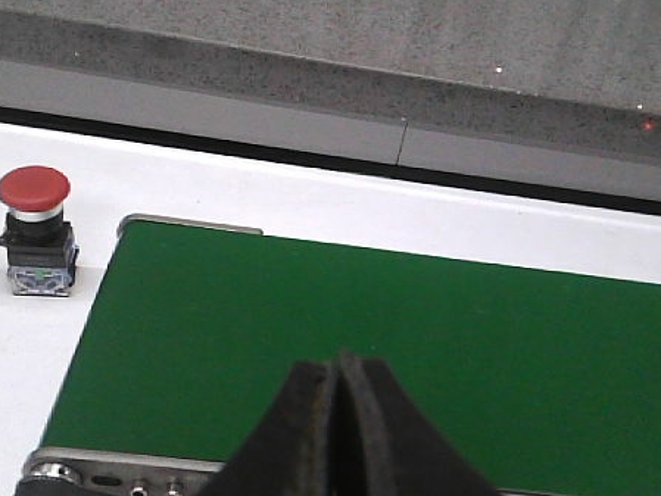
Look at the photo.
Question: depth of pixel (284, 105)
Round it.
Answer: 57 centimeters.

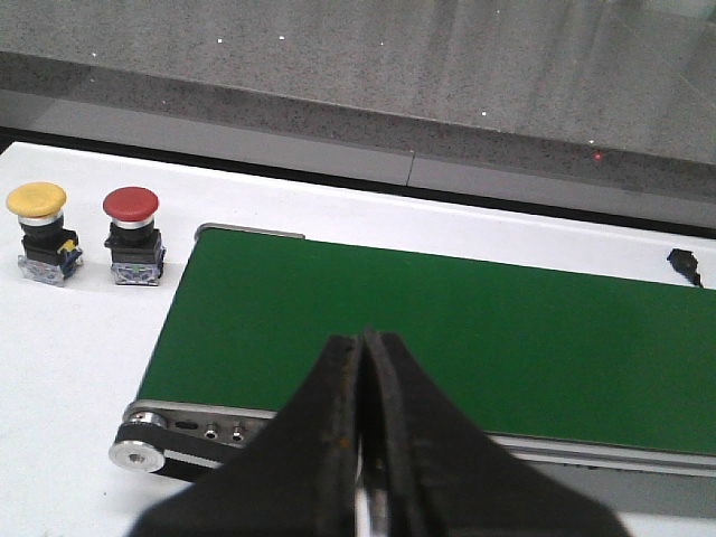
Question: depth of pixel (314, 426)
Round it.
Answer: 8 centimeters.

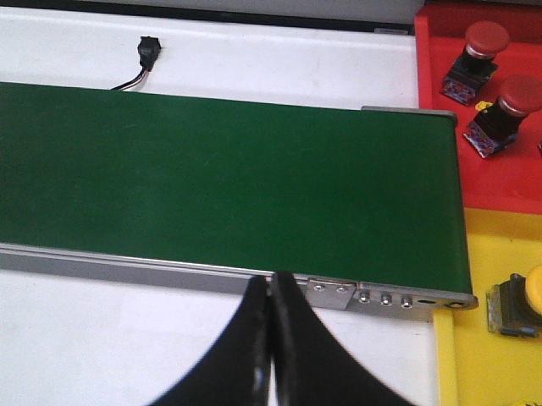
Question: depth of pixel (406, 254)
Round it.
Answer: 29 centimeters.

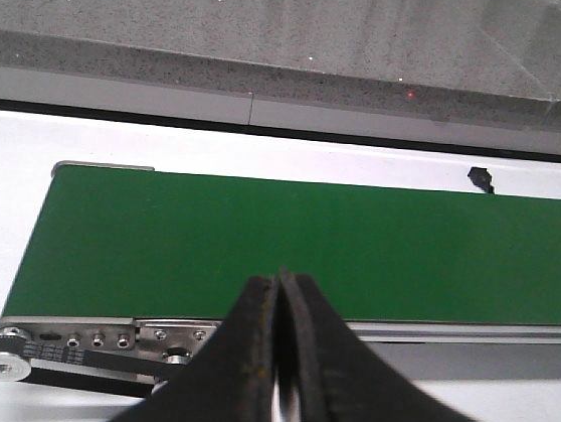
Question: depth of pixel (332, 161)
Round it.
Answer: 60 centimeters.

